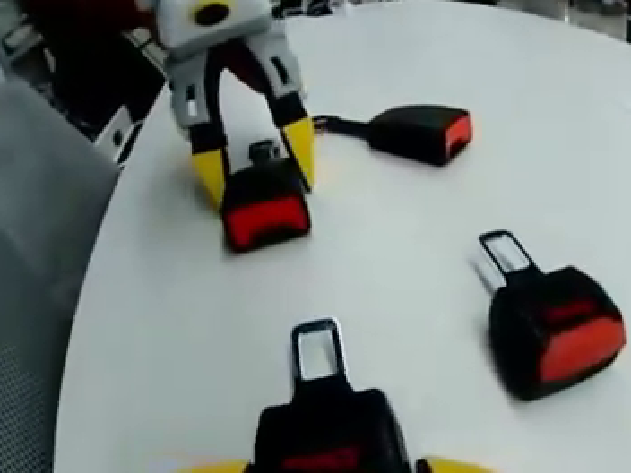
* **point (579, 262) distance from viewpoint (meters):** 0.168
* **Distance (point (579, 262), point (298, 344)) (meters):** 0.154
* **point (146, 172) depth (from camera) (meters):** 0.379
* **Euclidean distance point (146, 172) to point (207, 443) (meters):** 0.321
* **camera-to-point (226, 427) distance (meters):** 0.140
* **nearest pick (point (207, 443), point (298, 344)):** point (207, 443)
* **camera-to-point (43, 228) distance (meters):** 0.270
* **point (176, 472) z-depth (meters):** 0.126
